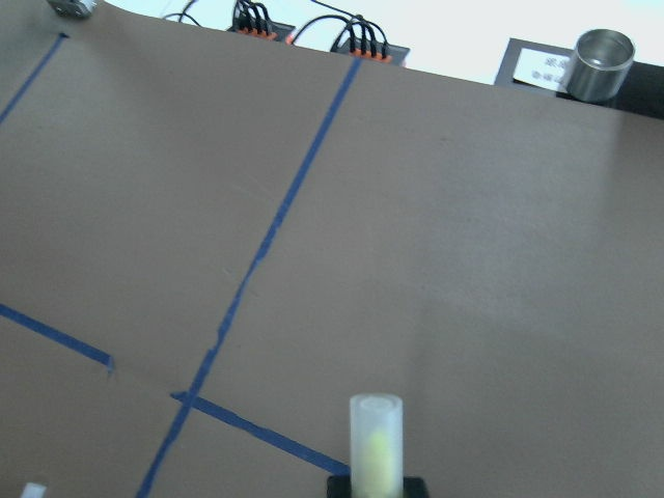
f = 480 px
Which of the two, pixel column 72, row 61 or pixel column 44, row 460, is further from the camera?
(1) pixel column 44, row 460
(2) pixel column 72, row 61
(2)
Could you estimate how far pixel column 104, row 212 is from the camera?
(1) 27.5 centimeters
(2) 51.4 centimeters
(3) 179.9 centimeters
(4) 96.2 centimeters
(2)
For this image, is pixel column 21, row 425 less than 20 centimeters away from the camera?
(1) No
(2) Yes
(1)
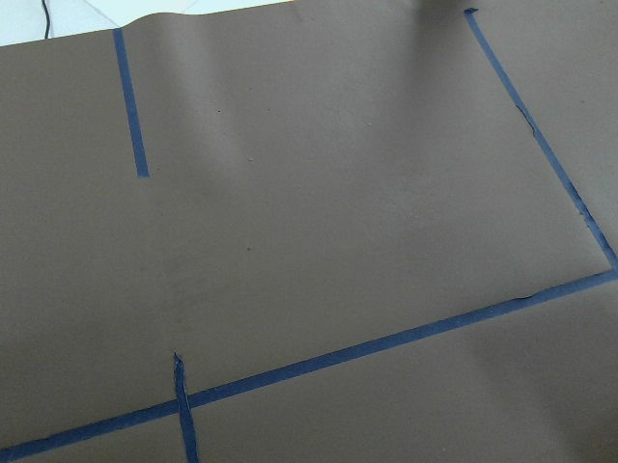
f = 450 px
Could you estimate how far pixel column 50, row 241 is from the camera?
(1) 39.1 centimeters
(2) 64.9 centimeters
(1)
For this image, is pixel column 450, row 277 less than 80 centimeters away from the camera?
(1) No
(2) Yes
(2)
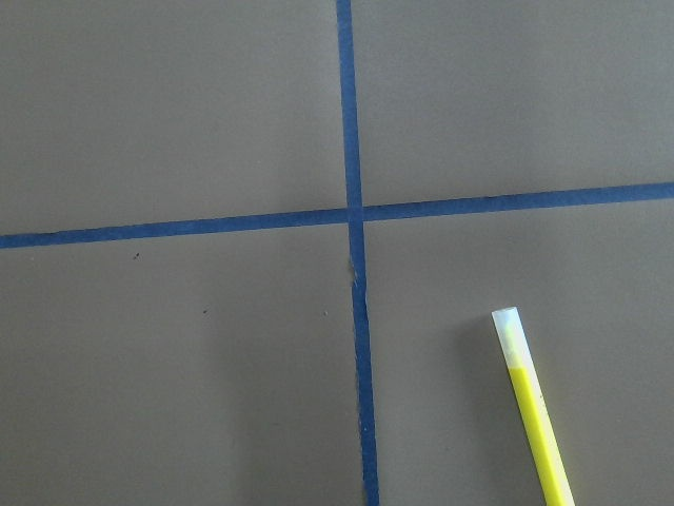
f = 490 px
Could you estimate how far pixel column 100, row 39 is from the camera?
(1) 147.7 centimeters
(2) 73.2 centimeters
(3) 298.1 centimeters
(4) 36.3 centimeters
(4)
For this image, is pixel column 355, row 395 less than 21 centimeters away from the camera?
(1) No
(2) Yes
(1)
